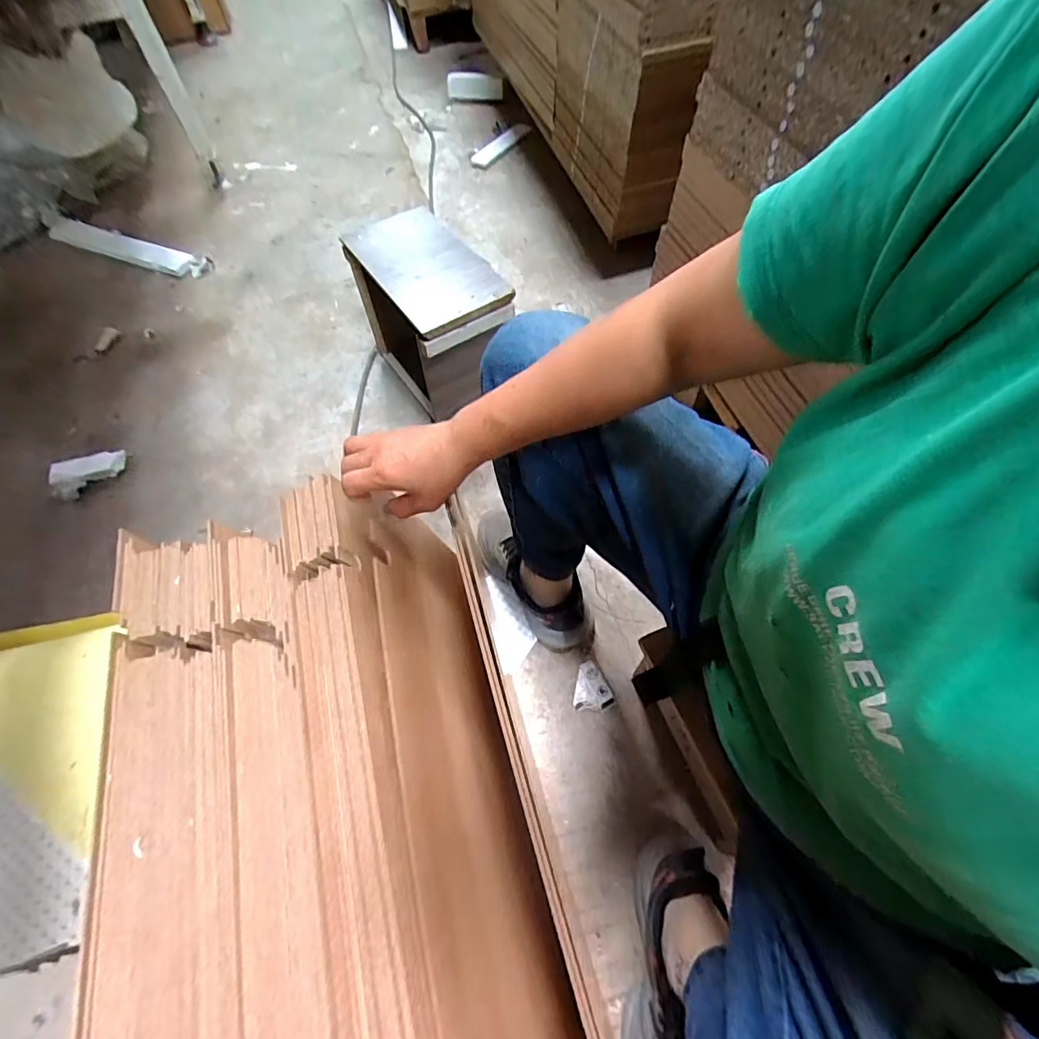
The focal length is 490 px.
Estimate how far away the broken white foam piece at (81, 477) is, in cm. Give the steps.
Opposite edges: (48, 484), (126, 465)
True span ≈ 15.1 cm
Span in pixels = √((126 − 48)² + (484 − 465)²) = 80 px
Depth = focal length × true span / span in pixels = 490 × 15.1 / 80 = 92.5 cm
